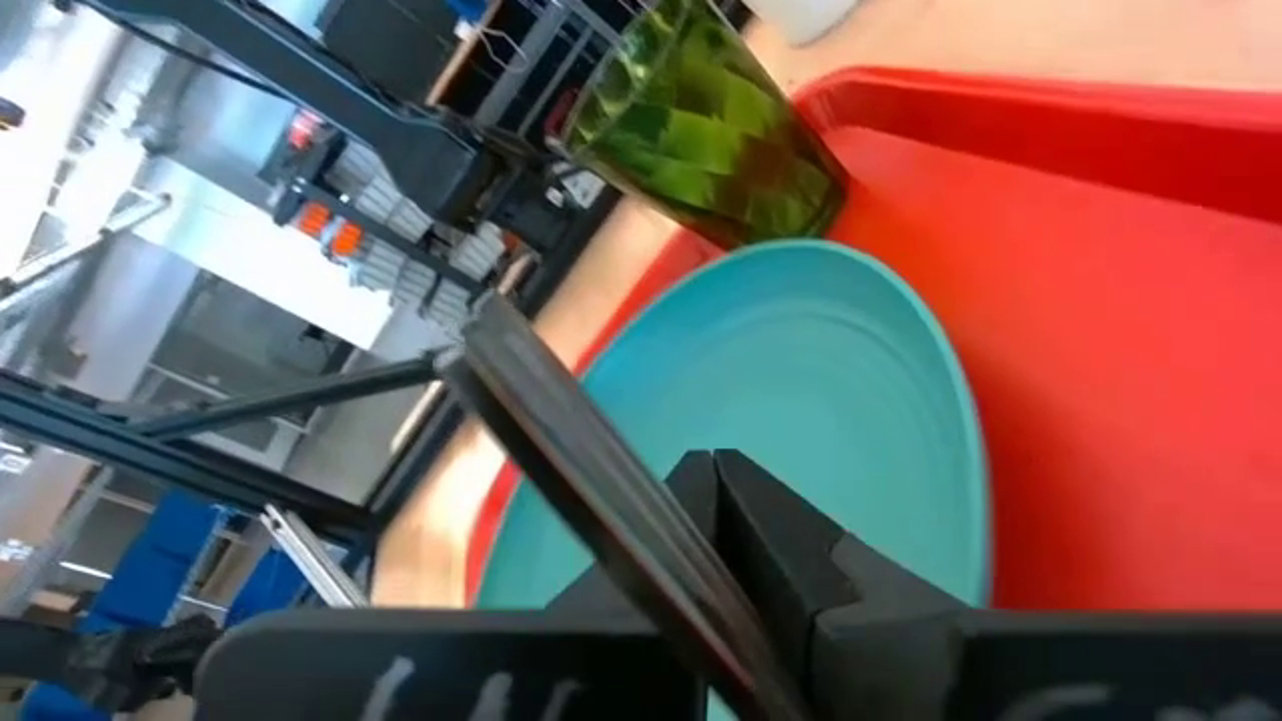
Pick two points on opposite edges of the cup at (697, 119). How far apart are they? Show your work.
Actual size: about 13.3 cm
Opposite edges: (606, 58), (836, 211)
Apparent size = sqrt((836 - 606)^2 + (211 - 58)^2) = 276 px
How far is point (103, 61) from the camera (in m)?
3.487
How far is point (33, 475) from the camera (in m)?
2.964
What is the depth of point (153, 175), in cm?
404.3
